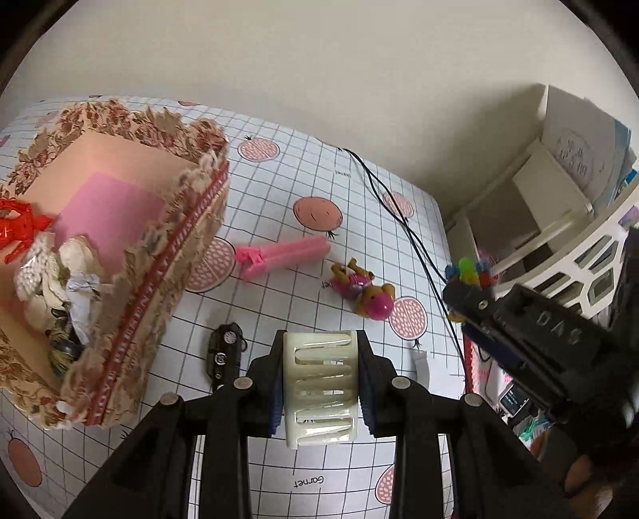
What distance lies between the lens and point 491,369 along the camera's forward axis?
34.3 centimetres

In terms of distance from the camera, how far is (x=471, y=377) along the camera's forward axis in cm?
31.4

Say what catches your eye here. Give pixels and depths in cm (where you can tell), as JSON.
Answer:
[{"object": "flowery box", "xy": [132, 280], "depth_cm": 10.6}, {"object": "cream clip", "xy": [320, 389], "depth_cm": 9.5}, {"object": "checked tablecloth", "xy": [280, 180], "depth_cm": 32.6}, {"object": "cream wall", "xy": [320, 60]}]

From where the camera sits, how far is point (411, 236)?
38.7cm

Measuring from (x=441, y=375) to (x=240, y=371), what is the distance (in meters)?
0.231

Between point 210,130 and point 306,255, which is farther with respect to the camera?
point 306,255

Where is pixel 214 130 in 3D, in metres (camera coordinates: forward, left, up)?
(0.160, 0.084, 0.116)

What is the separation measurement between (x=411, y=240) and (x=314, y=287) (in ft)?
0.651

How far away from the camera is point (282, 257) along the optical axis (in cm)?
24.7

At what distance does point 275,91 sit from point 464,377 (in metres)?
0.583

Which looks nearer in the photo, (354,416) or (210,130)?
(354,416)

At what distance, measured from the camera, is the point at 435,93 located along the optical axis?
316mm

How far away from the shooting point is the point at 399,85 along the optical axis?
12.62 inches

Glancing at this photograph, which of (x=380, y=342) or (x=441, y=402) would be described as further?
(x=380, y=342)

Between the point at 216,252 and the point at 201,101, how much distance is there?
0.376 m

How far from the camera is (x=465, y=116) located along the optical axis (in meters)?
0.336

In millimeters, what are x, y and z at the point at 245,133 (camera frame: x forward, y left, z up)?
(348, 123, 237)

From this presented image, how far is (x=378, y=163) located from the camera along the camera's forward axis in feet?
1.544
